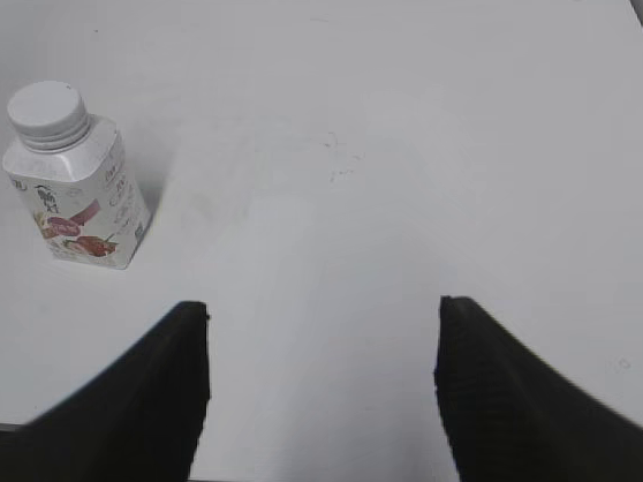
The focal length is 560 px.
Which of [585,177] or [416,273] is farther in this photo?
[585,177]

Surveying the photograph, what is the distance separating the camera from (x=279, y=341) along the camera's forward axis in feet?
1.198

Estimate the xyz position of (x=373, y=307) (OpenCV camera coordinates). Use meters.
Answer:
(0.035, 0.045, 0.381)

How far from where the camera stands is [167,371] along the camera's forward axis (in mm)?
93

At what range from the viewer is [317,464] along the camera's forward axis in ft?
1.067

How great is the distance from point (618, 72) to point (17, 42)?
1.816 ft

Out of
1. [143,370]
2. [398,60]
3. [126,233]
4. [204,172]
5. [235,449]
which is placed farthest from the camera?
[398,60]

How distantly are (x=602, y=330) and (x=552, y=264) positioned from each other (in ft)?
0.179

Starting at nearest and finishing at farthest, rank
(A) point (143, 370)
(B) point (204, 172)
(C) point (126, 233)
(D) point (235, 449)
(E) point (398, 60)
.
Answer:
(A) point (143, 370) < (D) point (235, 449) < (C) point (126, 233) < (B) point (204, 172) < (E) point (398, 60)

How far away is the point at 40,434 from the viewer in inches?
2.92

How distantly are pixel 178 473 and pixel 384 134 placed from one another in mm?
400

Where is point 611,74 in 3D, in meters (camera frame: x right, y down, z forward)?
(0.270, -0.155, 0.522)

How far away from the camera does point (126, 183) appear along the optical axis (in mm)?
354

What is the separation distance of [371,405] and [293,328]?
0.070 meters

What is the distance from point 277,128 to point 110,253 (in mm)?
173

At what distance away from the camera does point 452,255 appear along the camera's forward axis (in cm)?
40.6

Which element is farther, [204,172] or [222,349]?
[204,172]

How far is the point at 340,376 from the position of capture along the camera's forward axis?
354 millimetres

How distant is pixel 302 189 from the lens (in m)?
0.435

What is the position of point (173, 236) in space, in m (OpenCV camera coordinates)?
(-0.106, -0.003, 0.406)

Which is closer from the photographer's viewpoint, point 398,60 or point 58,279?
point 58,279

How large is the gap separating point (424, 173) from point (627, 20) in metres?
0.312

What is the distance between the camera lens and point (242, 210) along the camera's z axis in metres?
0.422
